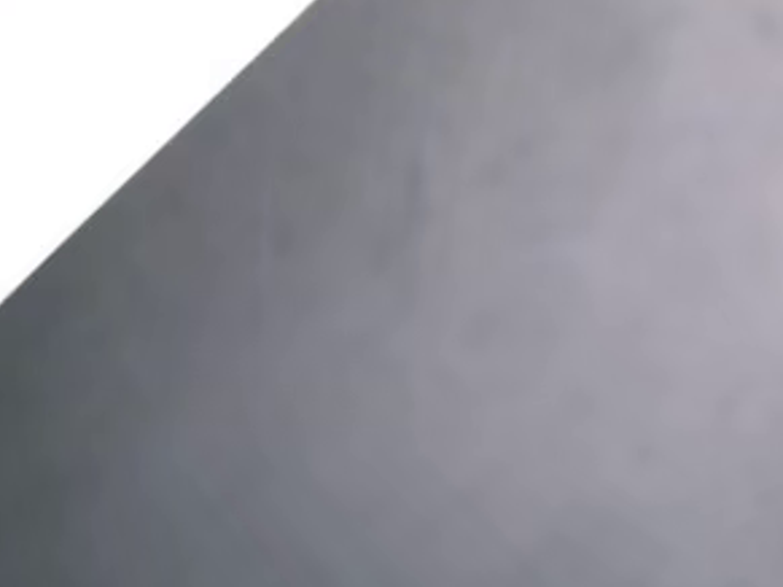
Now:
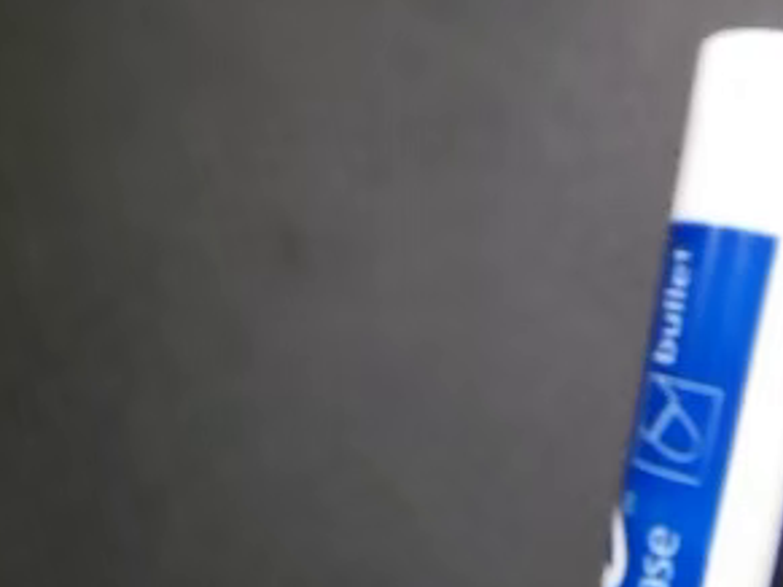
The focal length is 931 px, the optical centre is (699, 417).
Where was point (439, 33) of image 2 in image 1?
out of view
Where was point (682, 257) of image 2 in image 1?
out of view
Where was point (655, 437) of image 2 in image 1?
out of view
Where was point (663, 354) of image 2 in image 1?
out of view
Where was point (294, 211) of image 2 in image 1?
out of view
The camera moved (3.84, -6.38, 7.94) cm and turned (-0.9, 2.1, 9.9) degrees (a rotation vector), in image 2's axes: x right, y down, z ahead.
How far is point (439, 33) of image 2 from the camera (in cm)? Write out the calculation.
Match in image 1: out of view, so can't triangulate
Depth ≈ 9.9 cm
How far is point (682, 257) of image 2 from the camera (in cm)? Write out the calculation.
Match in image 1: out of view, so can't triangulate
Depth ≈ 8.2 cm
